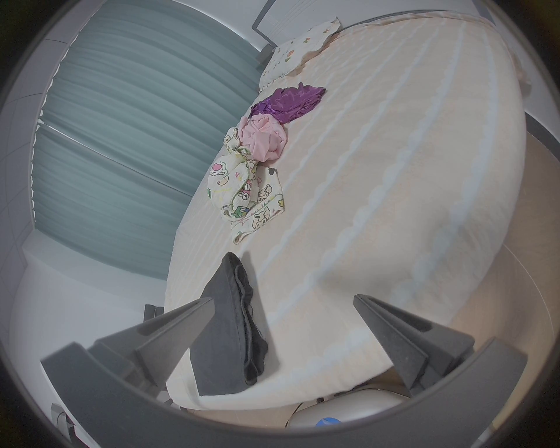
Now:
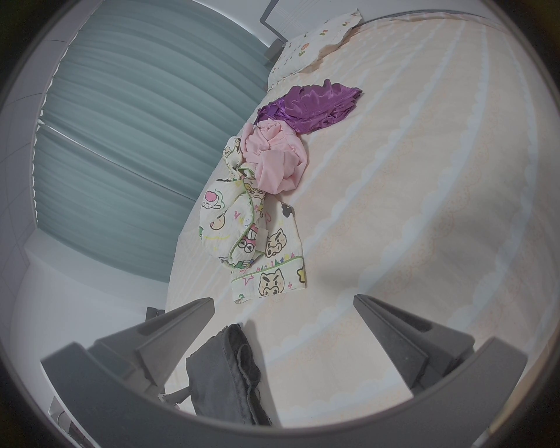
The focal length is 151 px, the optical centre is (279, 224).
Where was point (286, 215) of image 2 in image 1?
[271, 174]
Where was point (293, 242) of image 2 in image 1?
[276, 187]
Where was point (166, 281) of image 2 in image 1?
[164, 277]
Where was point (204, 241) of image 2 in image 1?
[212, 195]
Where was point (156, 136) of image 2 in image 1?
[155, 135]
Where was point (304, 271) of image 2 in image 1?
[283, 201]
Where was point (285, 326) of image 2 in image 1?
[270, 240]
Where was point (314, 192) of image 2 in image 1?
[290, 157]
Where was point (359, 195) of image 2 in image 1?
[315, 150]
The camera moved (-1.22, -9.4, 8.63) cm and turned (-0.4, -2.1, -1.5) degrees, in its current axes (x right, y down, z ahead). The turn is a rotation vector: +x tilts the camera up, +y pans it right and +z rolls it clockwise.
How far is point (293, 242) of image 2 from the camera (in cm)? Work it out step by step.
Match in image 1: (276, 187)
Lens distortion: small
With the camera's turn undone = (276, 187) rotated by (0.4, 2.1, 1.5) degrees = (283, 186)
Shift in y = 186 - 242 = -56 px
Pixels from centre = 186 - 224 = -38 px
Depth = (focal length * move down - pixels from centre * move ahead) / shift = (151 * (-9.4) - (-38) * 8.63) / (-56) = (-1419.4 - (-327.94)) / (-56) = -1091.46 / (-56) = 19.5 cm
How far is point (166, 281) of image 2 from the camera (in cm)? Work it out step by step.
Match in image 1: (164, 277)
Lens distortion: too large to triangulate
Depth ~ 204.0 cm
